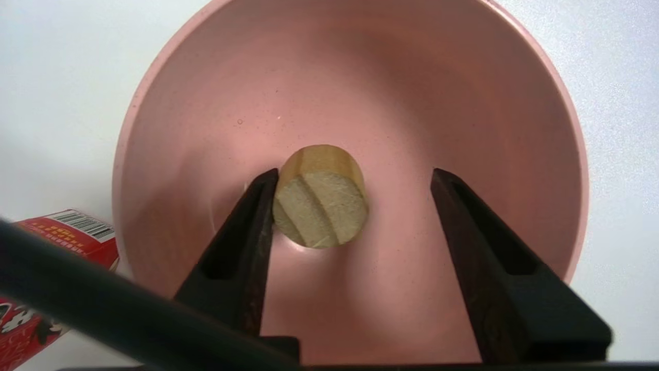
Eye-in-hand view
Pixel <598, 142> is 0 mm above the tabletop.
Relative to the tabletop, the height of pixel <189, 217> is 42 mm.
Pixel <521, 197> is 57 mm above the tabletop.
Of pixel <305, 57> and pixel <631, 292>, pixel <631, 292> is lower.
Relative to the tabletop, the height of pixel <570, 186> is 73 mm.
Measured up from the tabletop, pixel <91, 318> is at 130 mm.
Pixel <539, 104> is 70 mm above the tabletop.
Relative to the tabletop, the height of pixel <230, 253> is 84 mm.
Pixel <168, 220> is 54 mm above the tabletop.
